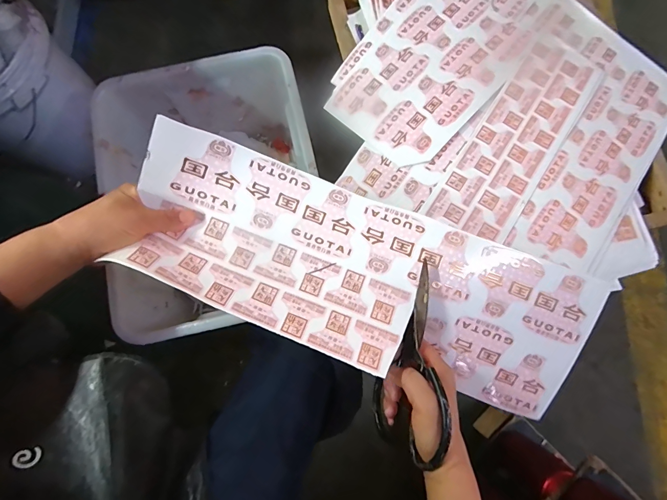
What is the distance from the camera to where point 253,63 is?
820 mm

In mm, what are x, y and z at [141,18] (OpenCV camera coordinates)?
(-635, -767, 1174)

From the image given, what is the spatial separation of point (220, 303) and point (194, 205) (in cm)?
12.0

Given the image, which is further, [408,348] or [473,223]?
[473,223]

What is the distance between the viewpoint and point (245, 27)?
4.136ft

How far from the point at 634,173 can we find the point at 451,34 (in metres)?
0.327

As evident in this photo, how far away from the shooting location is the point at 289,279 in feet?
1.251

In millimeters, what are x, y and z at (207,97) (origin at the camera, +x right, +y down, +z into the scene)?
(-310, -374, 872)

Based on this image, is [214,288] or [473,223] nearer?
[214,288]

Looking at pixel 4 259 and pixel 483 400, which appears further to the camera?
pixel 483 400

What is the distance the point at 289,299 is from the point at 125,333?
46.3 centimetres

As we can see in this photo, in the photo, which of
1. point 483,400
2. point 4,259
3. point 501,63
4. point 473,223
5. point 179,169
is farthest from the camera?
point 501,63

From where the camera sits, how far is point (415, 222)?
40.2 centimetres

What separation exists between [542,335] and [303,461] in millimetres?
311

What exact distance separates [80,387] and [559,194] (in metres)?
0.724

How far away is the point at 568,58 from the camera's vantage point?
52.4cm

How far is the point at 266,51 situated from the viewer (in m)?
0.802

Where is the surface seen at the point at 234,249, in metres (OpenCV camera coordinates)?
(-0.109, 0.000, 0.390)

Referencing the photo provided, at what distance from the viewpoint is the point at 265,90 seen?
91.4 cm

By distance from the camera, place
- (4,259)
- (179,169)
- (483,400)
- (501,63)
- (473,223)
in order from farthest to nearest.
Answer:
(501,63) > (473,223) > (483,400) > (179,169) > (4,259)

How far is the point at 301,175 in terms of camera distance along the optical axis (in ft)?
1.328

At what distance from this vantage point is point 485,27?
52.8cm

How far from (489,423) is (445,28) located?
82.1 centimetres
